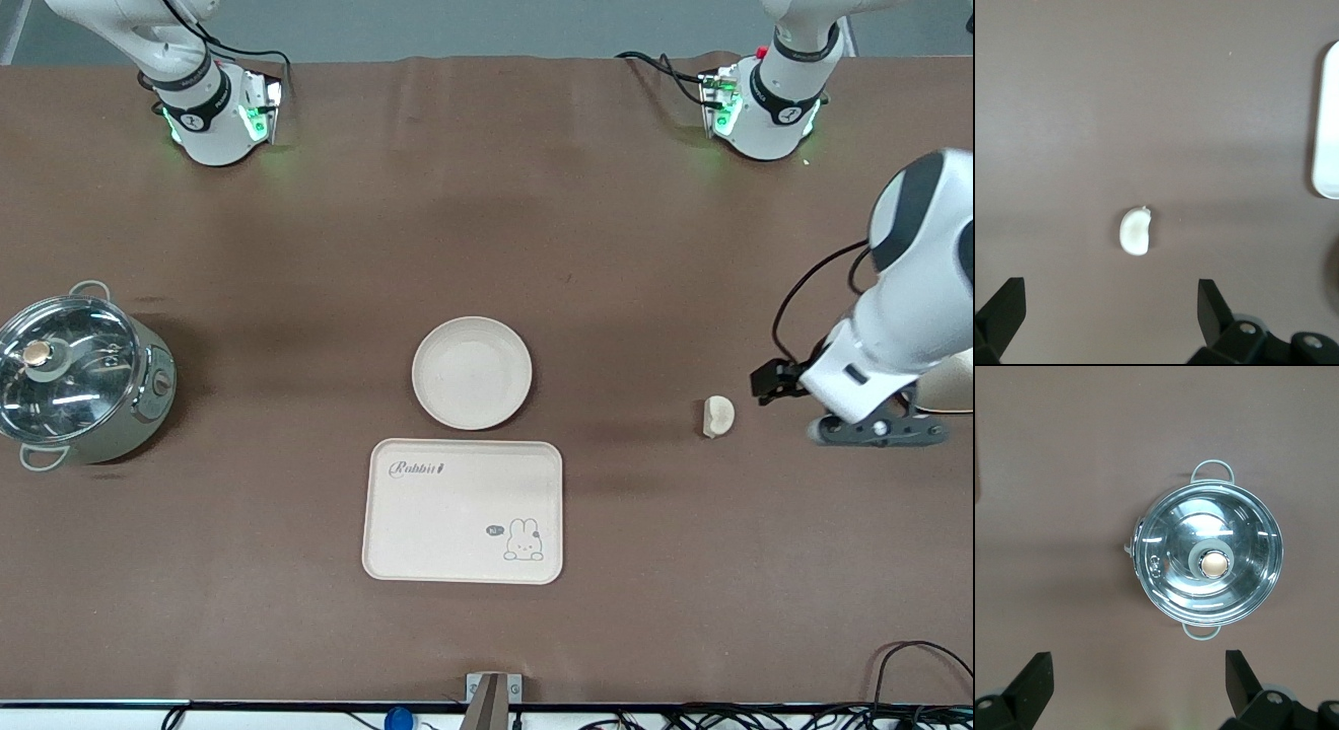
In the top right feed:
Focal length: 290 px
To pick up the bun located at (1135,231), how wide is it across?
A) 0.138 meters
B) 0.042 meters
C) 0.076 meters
B
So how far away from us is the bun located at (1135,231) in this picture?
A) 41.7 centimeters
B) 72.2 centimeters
A
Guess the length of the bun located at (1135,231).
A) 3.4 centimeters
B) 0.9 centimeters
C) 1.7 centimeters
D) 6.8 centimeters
D
